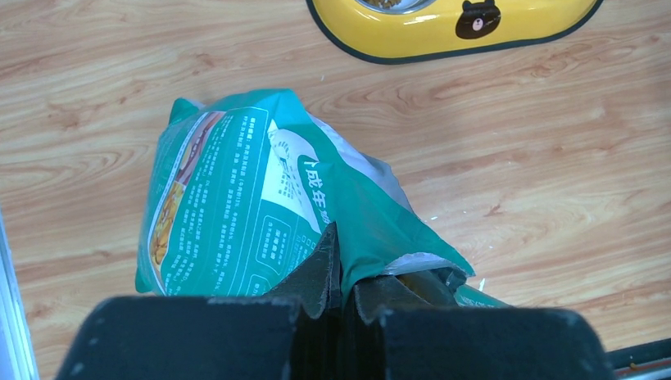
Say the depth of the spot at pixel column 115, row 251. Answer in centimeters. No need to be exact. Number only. 44
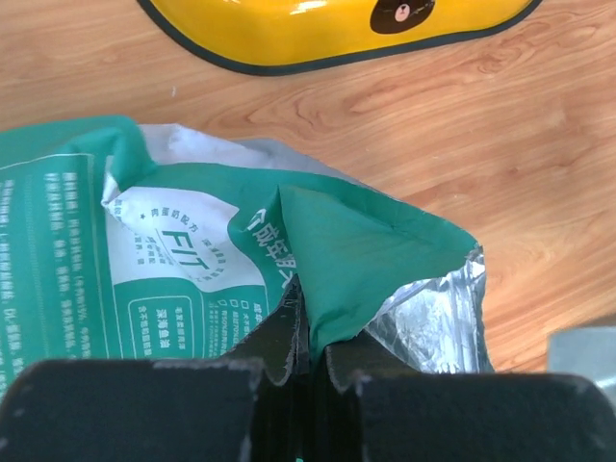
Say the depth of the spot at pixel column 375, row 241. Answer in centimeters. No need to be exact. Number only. 13
